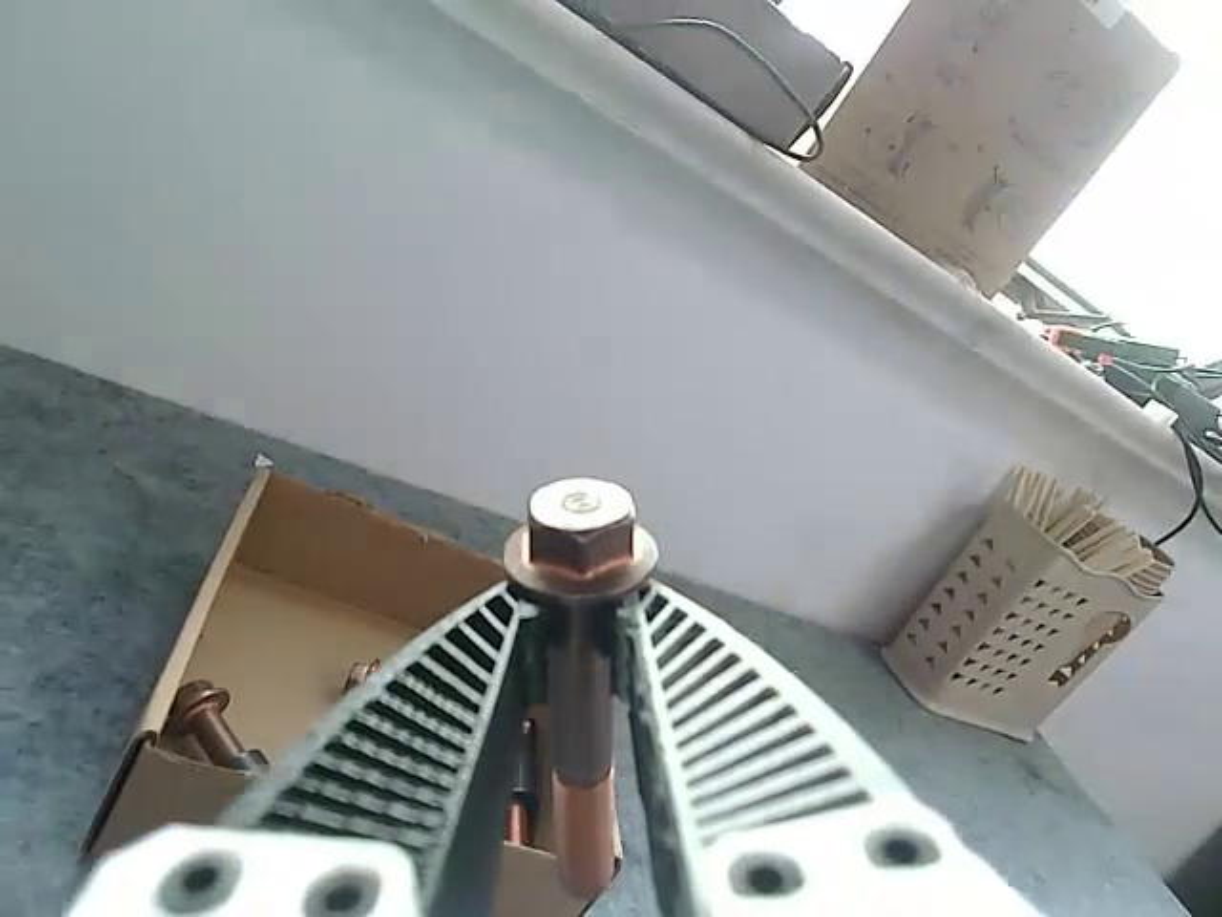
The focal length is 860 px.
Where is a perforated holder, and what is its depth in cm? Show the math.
Location: (1022, 619)
Opposite edges: (946, 577), (1081, 680)
Apparent span = sqrt((1081 - 946)**2 + (680 - 577)**2) = 170 px
Physical span ~ 11.8 cm
Distance from the camera = focal length * physical span / apparent span = 860 * 11.8 / 170 = 59.7 cm
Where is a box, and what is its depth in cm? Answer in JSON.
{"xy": [289, 633], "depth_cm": 35.8}
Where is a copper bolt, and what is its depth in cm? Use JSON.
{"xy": [577, 652], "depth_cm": 12.3}
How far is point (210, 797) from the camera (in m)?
0.241
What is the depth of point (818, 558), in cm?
62.8
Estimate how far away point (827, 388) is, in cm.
55.1
